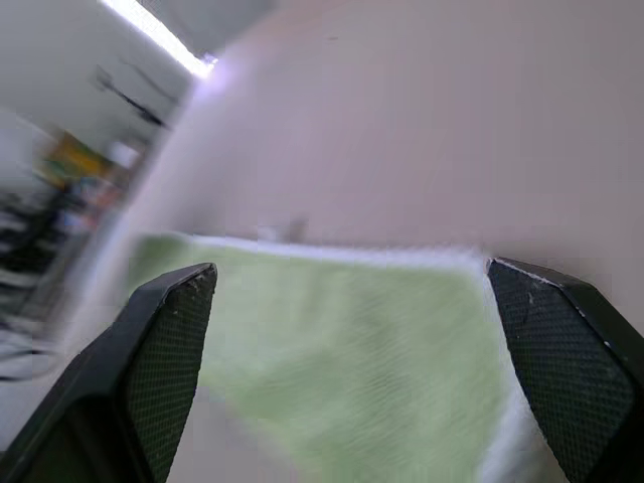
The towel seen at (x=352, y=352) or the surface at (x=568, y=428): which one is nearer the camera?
surface at (x=568, y=428)
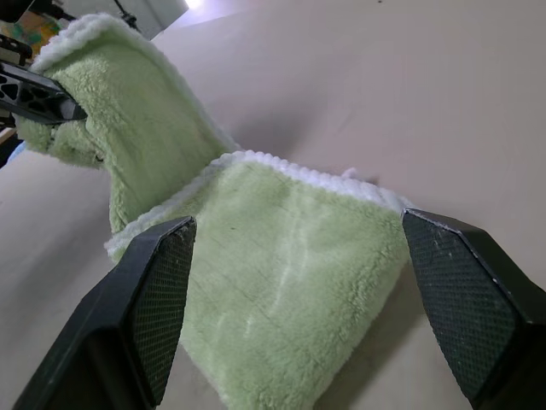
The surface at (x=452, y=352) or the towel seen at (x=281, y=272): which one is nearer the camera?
surface at (x=452, y=352)
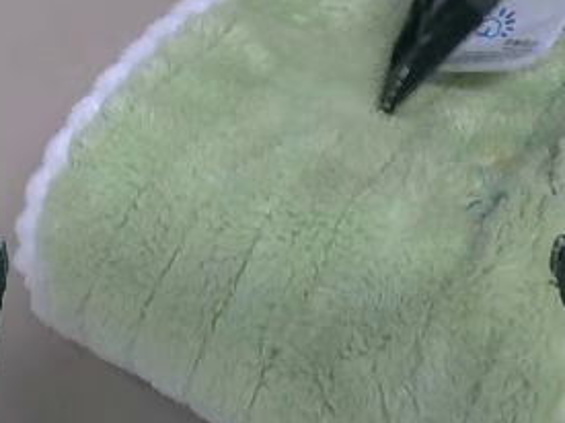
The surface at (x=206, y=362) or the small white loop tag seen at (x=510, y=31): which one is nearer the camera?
surface at (x=206, y=362)
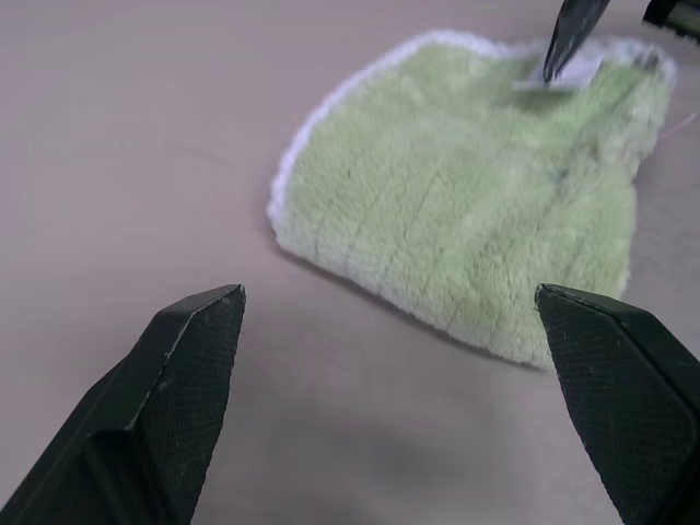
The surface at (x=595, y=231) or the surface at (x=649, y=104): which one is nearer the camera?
surface at (x=595, y=231)
